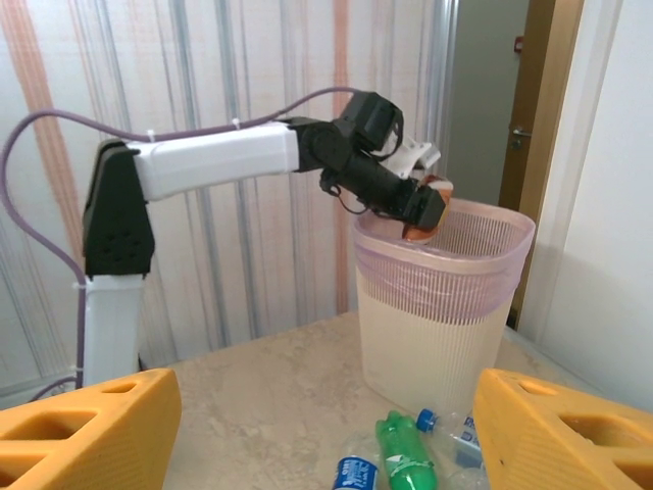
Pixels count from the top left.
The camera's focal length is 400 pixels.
Tell me the distance from the viewpoint to the point at column 468, row 336.
a. 122.0 cm
b. 575.2 cm
c. 264.9 cm
d. 56.2 cm
Answer:
d
For the log: distance between the point at column 479, row 311 and the point at column 133, row 147?
a. 14.4 cm
b. 21.3 cm
c. 46.4 cm
d. 31.4 cm
Answer:
c
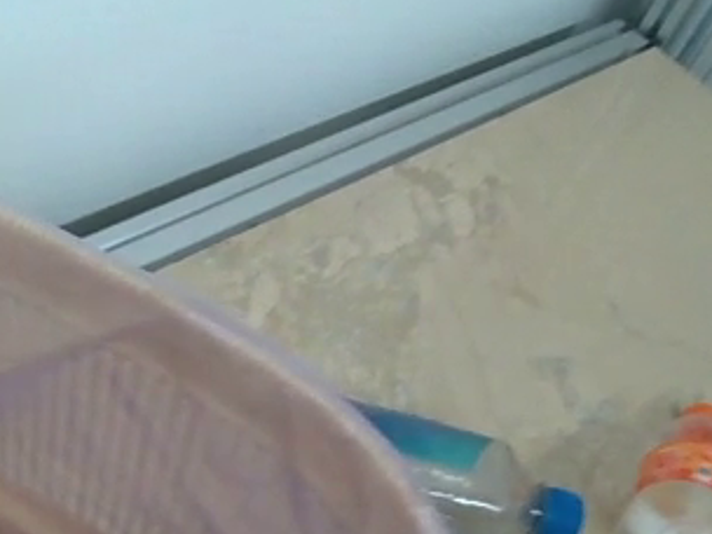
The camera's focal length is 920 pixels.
Tell me the distance from the viewpoint to the point at column 263, row 371.
a. 35.6 cm
b. 18.1 cm
c. 70.0 cm
Answer:
b
For the log: distance between the point at column 645, row 422 and the point at column 12, row 521?
a. 23.6 cm
b. 45.5 cm
Answer:
b
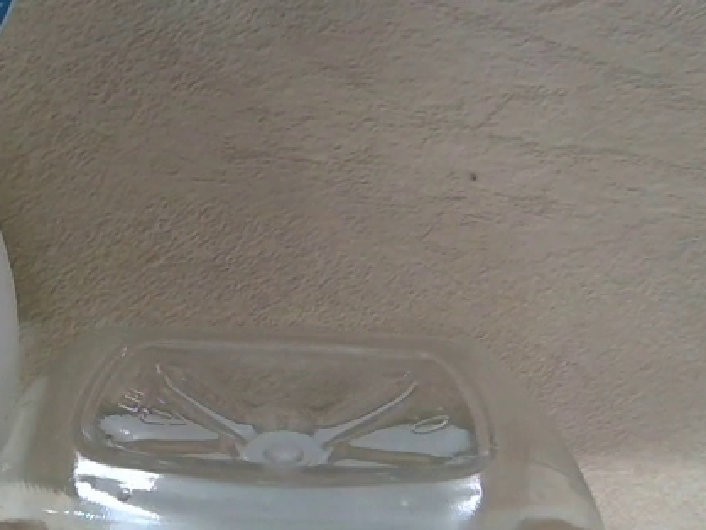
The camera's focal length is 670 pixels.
Tell me the distance from the viewpoint to the point at column 619, row 132.
a. 9.1 cm
b. 19.6 cm
Answer:
a
For the log: distance between the point at column 622, row 277 and the point at column 27, row 167?
a. 5.1 cm
b. 13.3 cm
c. 8.2 cm
d. 21.5 cm
Answer:
c
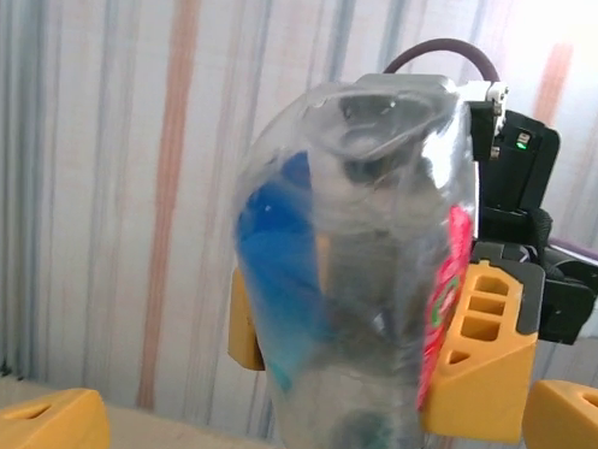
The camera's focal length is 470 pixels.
Tell me the distance from the viewpoint to the point at column 443, row 232.
a. 9.3 cm
b. 6.4 cm
c. 3.1 cm
d. 4.5 cm
Answer:
a
For the log: distance between the point at column 313, row 217 and the point at column 443, row 232?
a. 5.0 cm
b. 9.6 cm
c. 18.3 cm
d. 2.6 cm
Answer:
d
